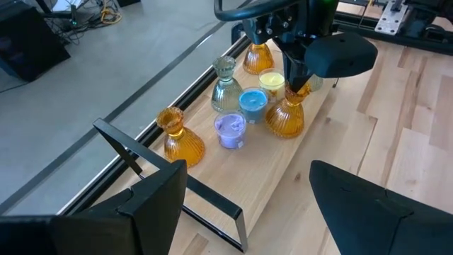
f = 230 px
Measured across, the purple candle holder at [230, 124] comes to 0.046 m.
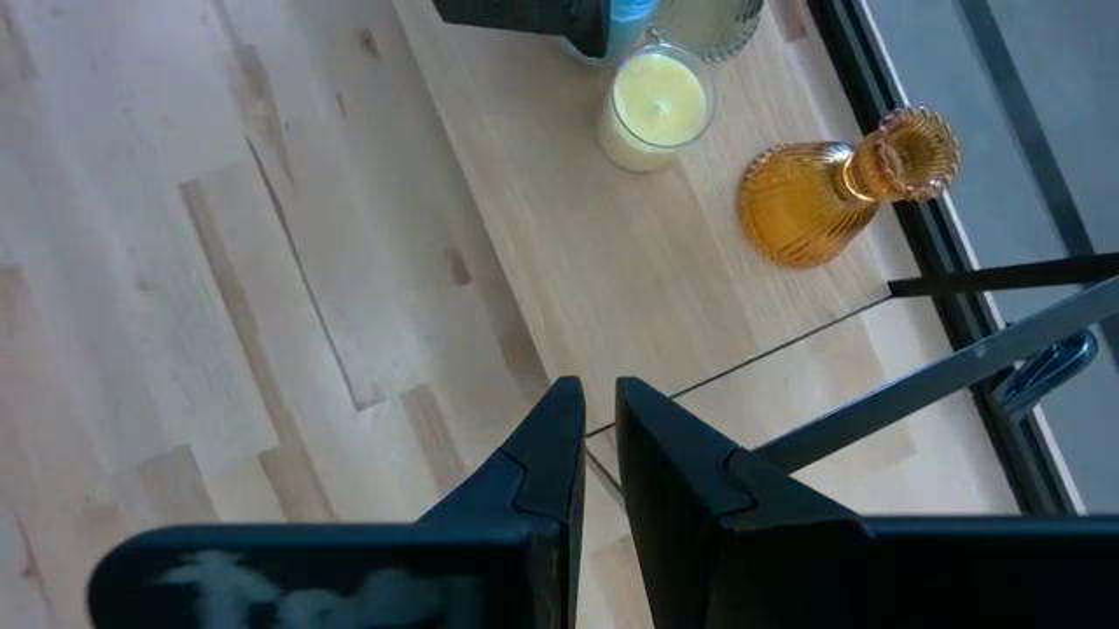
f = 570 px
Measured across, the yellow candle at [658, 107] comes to 0.060 m.
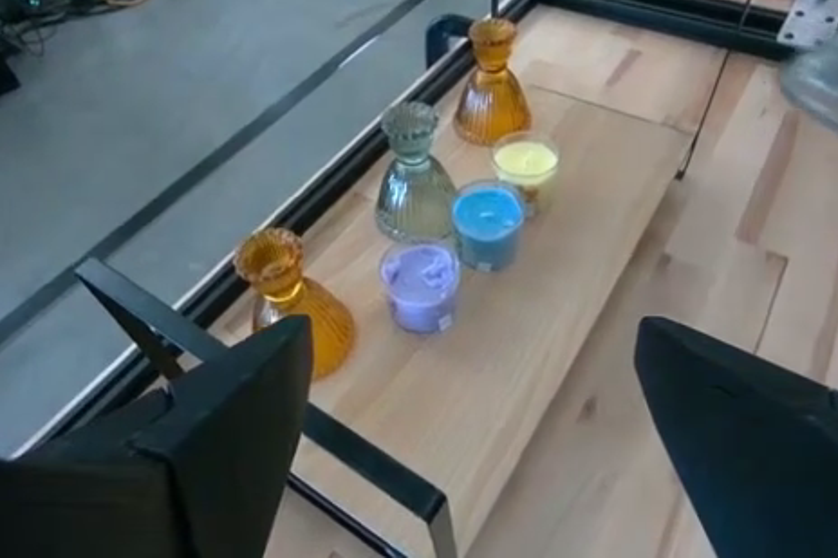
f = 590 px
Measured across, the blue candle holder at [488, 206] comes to 0.044 m.
